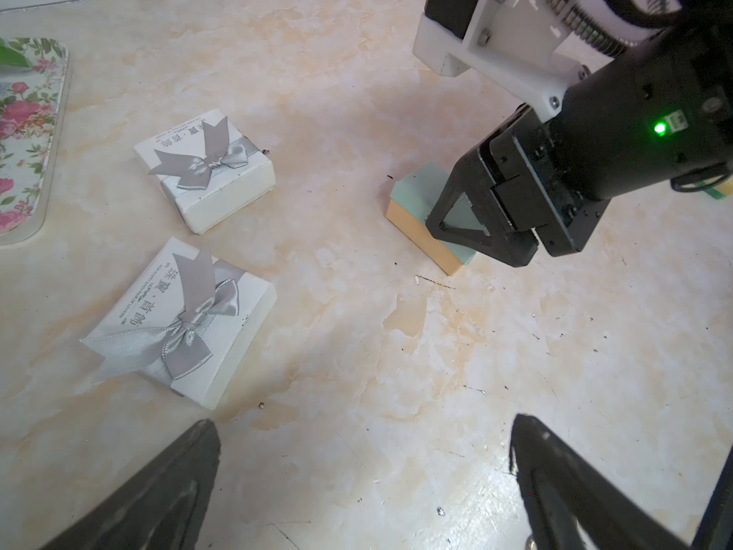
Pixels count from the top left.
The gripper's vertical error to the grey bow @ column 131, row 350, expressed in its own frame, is 2.3 cm down.
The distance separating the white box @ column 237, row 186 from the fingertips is 19.8 cm.
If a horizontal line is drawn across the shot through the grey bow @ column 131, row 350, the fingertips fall below it.
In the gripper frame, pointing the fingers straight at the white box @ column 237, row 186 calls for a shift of 9.5 cm to the left and 3.1 cm up.
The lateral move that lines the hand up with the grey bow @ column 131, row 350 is 12.1 cm to the left.
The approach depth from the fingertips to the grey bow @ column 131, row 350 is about 6.2 cm.
